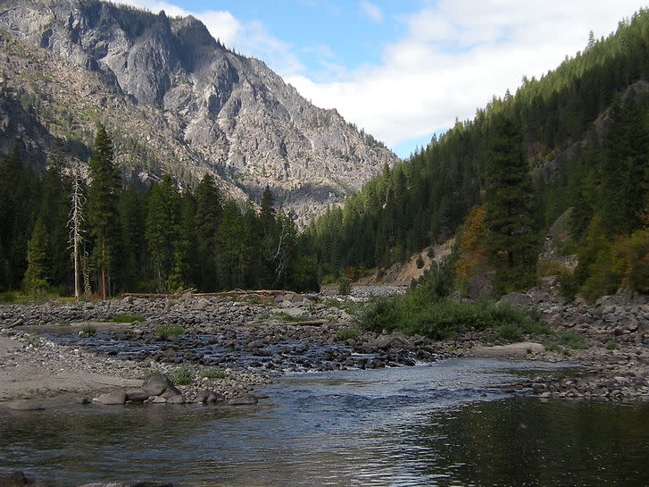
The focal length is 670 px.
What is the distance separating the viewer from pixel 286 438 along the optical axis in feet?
49.9

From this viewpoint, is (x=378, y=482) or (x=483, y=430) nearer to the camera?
(x=378, y=482)

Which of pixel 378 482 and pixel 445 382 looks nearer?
pixel 378 482

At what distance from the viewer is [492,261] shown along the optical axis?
197 ft

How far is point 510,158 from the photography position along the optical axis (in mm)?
58226

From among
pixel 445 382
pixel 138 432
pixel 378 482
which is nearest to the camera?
pixel 378 482

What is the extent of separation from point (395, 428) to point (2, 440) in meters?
9.13

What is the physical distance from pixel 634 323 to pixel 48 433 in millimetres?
37821

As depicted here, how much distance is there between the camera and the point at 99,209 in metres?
75.6

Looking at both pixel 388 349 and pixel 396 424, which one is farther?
pixel 388 349

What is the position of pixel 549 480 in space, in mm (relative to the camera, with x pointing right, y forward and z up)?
(3933, 11950, -4160)

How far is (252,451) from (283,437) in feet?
5.20

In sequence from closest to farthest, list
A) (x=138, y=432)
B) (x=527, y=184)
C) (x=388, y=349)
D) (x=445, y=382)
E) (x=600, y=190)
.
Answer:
(x=138, y=432)
(x=445, y=382)
(x=388, y=349)
(x=527, y=184)
(x=600, y=190)

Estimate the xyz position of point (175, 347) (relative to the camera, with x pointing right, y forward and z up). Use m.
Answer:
(-7.78, 34.40, -5.40)

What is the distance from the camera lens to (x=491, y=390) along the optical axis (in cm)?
2273

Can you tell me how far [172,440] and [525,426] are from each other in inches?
337

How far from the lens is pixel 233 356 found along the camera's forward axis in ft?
104

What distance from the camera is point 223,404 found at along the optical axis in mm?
19409

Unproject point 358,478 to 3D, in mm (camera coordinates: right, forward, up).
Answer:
(602, 12117, -4253)

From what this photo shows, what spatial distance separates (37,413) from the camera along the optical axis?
17496 mm

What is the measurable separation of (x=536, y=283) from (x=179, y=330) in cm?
4226

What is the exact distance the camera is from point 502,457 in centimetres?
1364

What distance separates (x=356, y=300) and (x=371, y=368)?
4833 cm
